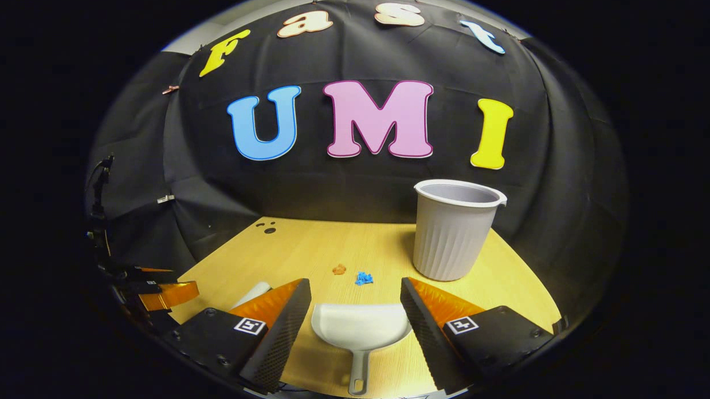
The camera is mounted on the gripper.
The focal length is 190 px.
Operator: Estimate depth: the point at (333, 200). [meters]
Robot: Approximately 0.697 m.
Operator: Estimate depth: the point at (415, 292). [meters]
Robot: Approximately 0.113 m.
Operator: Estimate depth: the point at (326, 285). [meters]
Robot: Approximately 0.402 m.
